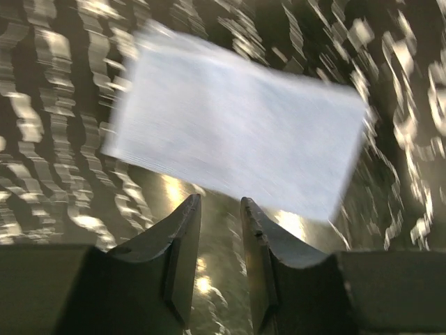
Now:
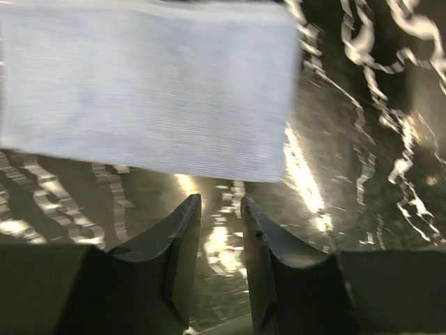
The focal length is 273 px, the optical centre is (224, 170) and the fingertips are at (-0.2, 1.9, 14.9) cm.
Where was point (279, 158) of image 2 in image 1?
[331, 203]
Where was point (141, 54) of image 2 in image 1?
[243, 105]
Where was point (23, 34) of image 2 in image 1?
[154, 72]
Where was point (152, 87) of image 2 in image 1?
[244, 132]
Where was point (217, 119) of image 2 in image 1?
[291, 165]
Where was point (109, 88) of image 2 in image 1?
[210, 125]
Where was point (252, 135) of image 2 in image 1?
[315, 182]
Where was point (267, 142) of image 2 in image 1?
[325, 189]
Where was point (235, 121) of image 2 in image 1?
[304, 169]
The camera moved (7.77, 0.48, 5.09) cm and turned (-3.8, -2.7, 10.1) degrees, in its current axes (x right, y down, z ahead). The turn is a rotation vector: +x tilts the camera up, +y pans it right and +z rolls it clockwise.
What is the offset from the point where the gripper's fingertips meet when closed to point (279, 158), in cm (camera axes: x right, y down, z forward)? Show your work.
In image 1: (331, 203)
Lens distortion: small
With the camera's turn undone = (331, 203) rotated by (3.8, 2.7, -10.1) degrees = (348, 165)
Parallax in x = 348 - 279 = 69 px
Pixels from centre = 348 - 224 = 124 px
Depth = (focal length * move right - pixels from centre * move ahead) / parallax = (273 * 7.77 - 124 * 5.09) / 69 = (2121.21 - 631.16) / 69 = 1490.05 / 69 = 21.6 cm
Right of the camera = (x - centre x) * depth / focal length = (279 - 224) * 21.6 / 273 = 4.4 cm
Down from the camera = (y - centre y) * depth / focal length = (158 - 170) * 21.6 / 273 = -0.9 cm
Offset = (right, down, depth) - fingertips = (4.4, -0.9, 21.6) - (-0.2, 1.9, 14.9) = (4.6, -2.8, 6.7) cm
Between the fingers? no
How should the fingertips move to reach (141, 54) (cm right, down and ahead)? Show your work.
In image 1: (243, 105)
Lens distortion: small
With the camera's turn undone = (243, 105) rotated by (3.8, 2.7, -10.1) degrees = (243, 82)
Parallax in x = 243 - 141 = 102 px
Pixels from centre = 243 - 224 = 19 px
Depth = (focal length * move right - pixels from centre * move ahead) / parallax = (273 * 7.77 - 19 * 5.09) / 102 = (2121.21 - 96.71) / 102 = 2024.5 / 102 = 19.8 cm
Right of the camera = (x - centre x) * depth / focal length = (141 - 224) * 19.8 / 273 = -6.0 cm
Down from the camera = (y - centre y) * depth / focal length = (54 - 170) * 19.8 / 273 = -8.4 cm
Offset = (right, down, depth) - fingertips = (-6.0, -8.4, 19.8) - (-0.2, 1.9, 14.9) = (-5.8, -10.3, 4.9) cm
Between the fingers? no
